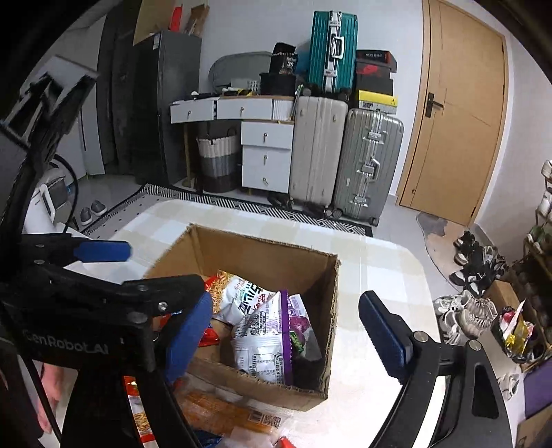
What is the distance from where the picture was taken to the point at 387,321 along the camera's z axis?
82mm

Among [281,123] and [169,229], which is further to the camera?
[281,123]

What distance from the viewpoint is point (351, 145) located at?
1428 millimetres

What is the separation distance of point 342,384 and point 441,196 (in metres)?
2.42

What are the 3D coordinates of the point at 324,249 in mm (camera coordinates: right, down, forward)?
(81, 22, 442)

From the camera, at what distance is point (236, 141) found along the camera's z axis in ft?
5.79

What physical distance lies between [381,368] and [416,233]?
69.29 inches

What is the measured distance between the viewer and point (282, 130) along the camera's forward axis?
148.3 cm

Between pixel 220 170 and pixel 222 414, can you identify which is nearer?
pixel 222 414

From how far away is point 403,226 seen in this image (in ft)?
5.61

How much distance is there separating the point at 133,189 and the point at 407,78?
10.323ft

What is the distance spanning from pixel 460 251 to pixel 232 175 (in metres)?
2.25

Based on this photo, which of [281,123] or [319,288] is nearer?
[319,288]

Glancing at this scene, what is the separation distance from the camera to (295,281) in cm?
28.8

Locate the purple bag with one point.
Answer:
[276, 341]

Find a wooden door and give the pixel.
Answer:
(459, 121)

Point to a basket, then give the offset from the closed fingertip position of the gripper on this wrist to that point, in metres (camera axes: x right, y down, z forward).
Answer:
(217,159), offset (-0.619, -0.757, 1.608)

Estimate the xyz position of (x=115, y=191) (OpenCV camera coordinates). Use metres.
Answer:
(-2.057, -0.580, 1.884)

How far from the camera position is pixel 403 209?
2020mm

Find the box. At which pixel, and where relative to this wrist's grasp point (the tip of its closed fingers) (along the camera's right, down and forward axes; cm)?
(262,248), offset (-3.2, -2.4, 14.5)

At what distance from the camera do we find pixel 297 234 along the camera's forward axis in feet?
1.57
